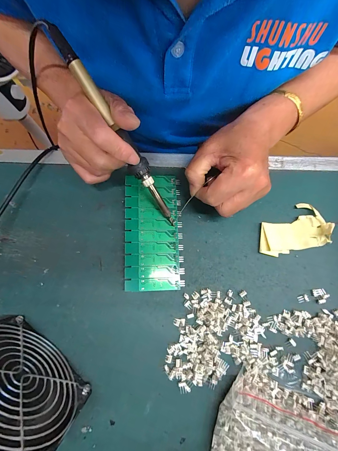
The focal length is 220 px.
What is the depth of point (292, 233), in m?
0.244
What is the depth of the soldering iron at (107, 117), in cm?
22.1
